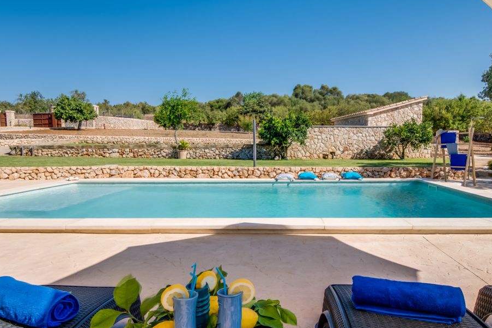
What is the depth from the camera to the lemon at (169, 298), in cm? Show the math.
Edge pixels: (162, 307), (184, 286)
Physical size parallel to the image plane ~ 12.1 cm
Apparent size = sqrt((184 - 162)**2 + (307 - 286)**2) = 30 px
Focal length ~ 310 px
Distance = focal length * physical size / apparent size = 310 * 12.1 / 30 = 125.0 cm
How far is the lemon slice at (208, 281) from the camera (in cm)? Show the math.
Edge pixels: (196, 281), (218, 281)
Physical size parallel to the image plane ~ 9.4 cm
Apparent size = 218 - 196 = 22 px
Distance = focal length * physical size / apparent size = 310 * 9.4 / 22 = 132.5 cm
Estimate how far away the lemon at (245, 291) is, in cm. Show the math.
Edge pixels: (227, 292), (255, 292)
Physical size parallel to the image plane ~ 11.8 cm
Apparent size = 255 - 227 = 28 px
Distance = focal length * physical size / apparent size = 310 * 11.8 / 28 = 130.6 cm
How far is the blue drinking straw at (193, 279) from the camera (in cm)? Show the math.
Edge pixels: (195, 262), (191, 292)
Physical size parallel to the image plane ~ 11.9 cm
Apparent size = sqrt((195 - 191)**2 + (292 - 262)**2) = 30 px
Distance = focal length * physical size / apparent size = 310 * 11.9 / 30 = 123.0 cm
